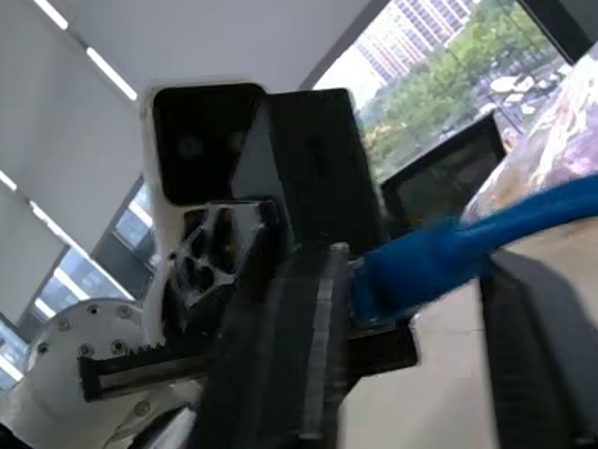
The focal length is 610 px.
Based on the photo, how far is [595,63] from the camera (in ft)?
1.614

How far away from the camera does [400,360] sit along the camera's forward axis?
0.140 meters

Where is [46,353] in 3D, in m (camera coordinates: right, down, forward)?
(-0.099, 0.051, 0.249)

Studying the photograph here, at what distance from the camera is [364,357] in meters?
0.139

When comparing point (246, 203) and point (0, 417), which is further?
point (0, 417)

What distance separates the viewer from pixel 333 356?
0.224 ft

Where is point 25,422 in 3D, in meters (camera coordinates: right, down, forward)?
(-0.103, 0.075, 0.239)

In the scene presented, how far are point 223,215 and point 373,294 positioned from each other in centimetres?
6.7

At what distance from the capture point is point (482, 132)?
85.8 cm

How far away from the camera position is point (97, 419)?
0.794ft

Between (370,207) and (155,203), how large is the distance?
0.093 m

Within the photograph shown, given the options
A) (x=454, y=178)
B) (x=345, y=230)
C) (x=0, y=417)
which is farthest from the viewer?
(x=454, y=178)

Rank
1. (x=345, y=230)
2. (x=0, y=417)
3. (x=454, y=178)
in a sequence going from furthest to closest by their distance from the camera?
(x=454, y=178) > (x=0, y=417) > (x=345, y=230)

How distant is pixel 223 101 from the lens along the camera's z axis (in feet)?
0.695

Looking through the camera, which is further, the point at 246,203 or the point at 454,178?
the point at 454,178

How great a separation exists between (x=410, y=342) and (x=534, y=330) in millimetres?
72

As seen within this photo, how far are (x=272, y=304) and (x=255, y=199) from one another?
0.237 feet

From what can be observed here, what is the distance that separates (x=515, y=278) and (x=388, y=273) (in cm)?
2.1

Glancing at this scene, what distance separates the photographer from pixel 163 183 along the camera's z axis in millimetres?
202

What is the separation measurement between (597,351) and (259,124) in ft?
0.320

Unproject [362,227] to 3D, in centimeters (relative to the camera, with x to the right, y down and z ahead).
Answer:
(1.4, 0.1, 13.2)

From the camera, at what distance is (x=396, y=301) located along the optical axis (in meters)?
0.095
